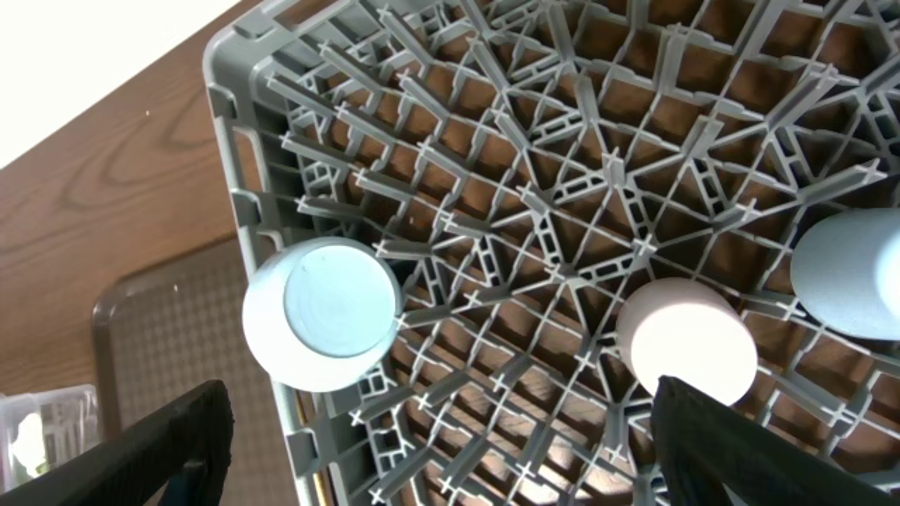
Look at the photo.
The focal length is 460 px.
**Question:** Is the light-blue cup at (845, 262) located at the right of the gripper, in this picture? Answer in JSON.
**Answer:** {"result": true}

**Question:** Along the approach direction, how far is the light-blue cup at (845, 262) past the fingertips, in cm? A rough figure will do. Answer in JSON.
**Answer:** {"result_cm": 13}

